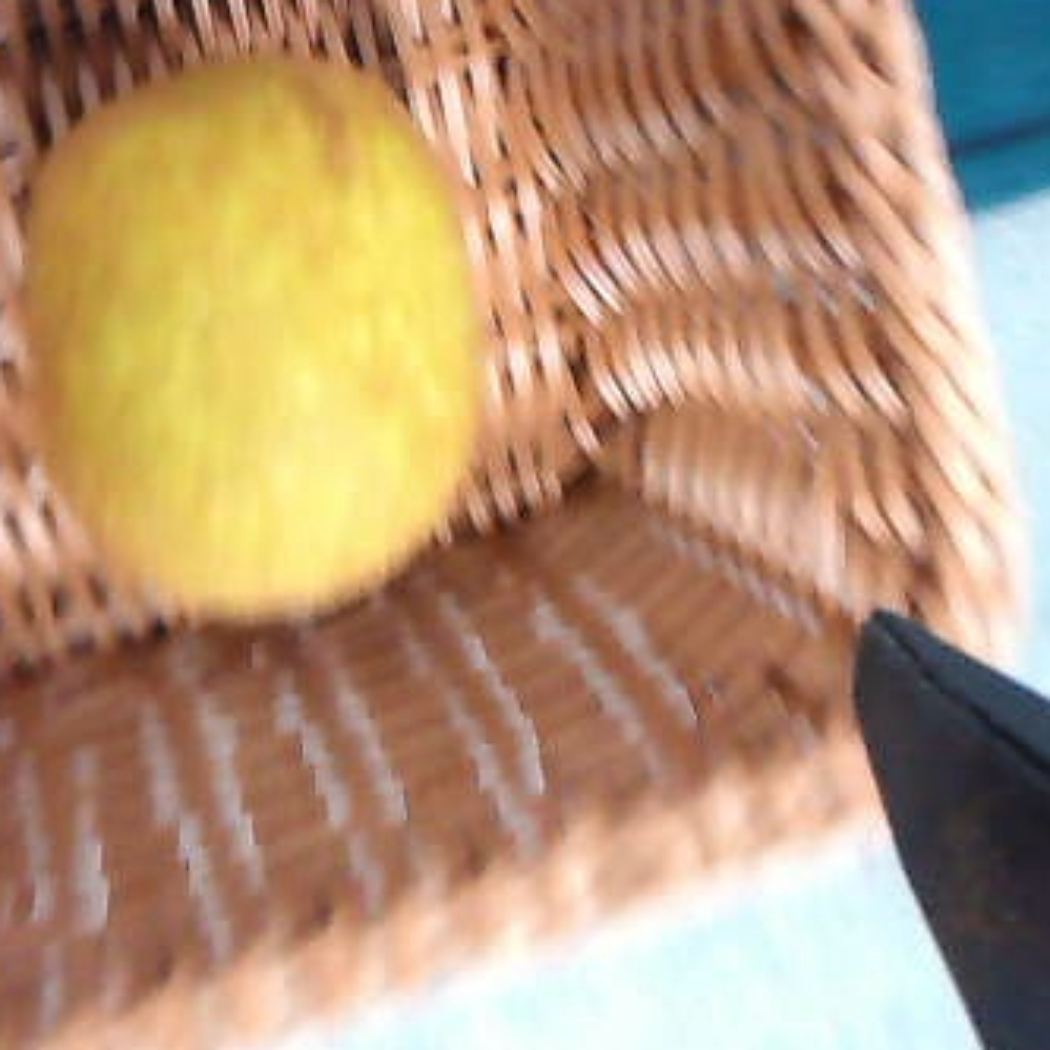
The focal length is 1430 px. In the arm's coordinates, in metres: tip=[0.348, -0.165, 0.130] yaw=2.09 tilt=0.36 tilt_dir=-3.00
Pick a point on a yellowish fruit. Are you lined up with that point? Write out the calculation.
Yellowish fruit: pixel (256, 332)
Where the gripper would land: (289, 557)
Offset right in the picture ≈ -0.003 m
Offset up in the picture ≈ 0.026 m
Picture right, in the arm's axes = (cos(yaw), sin(yaw)) = (cos(2.09), sin(2.09)) = (-0.496, 0.868)
Picture up, in the arm's axes = (-sin(yaw), cos(yaw)) = (-0.868, -0.496)
Move = offset right × picture right + offset up × picture up = -0.003 × (-0.496, 0.868) + 0.026 × (-0.868, -0.496) = (-0.021, -0.015) m
Goal = tip + move = (0.348, -0.165) + (-0.021, -0.015) = (0.327, -0.180) m
Length of the move = √((-0.021)² + (-0.015)²) = 0.026 m
Lined up (within 0.02 m)? 0.026 ≥ 0.02, so no
